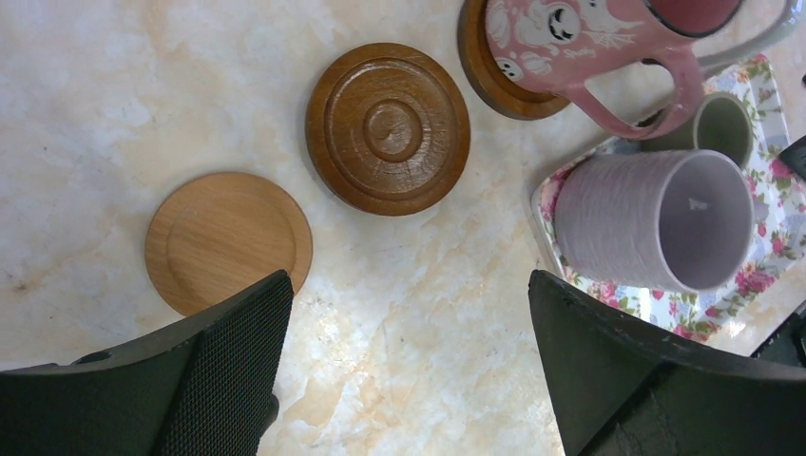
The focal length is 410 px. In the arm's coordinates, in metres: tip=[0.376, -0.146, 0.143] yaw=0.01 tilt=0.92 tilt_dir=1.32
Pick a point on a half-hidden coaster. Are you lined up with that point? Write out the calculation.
Half-hidden coaster: at (227, 235)
Going straight down, the gripper lands at: (347, 258)
Error right in the picture ≈ -0.071 m
Error up in the picture ≈ 0.016 m
Picture right, in the arm's axes = (cos(yaw), sin(yaw)) = (cos(0.01), sin(0.01)) = (1.000, 0.010)
Picture up, in the arm's axes = (-sin(yaw), cos(yaw)) = (-0.010, 1.000)
Move = error right × picture right + error up × picture up = -0.071 × (1.000, 0.010) + 0.016 × (-0.010, 1.000) = (-0.071, 0.015) m
Target = tip + move = (0.376, -0.146) + (-0.071, 0.015) = (0.305, -0.131) m
Length of the move = √((-0.071)² + 0.015²) = 0.073 m
Lined up (within 0.02 m)? 0.073 ≥ 0.02, so no
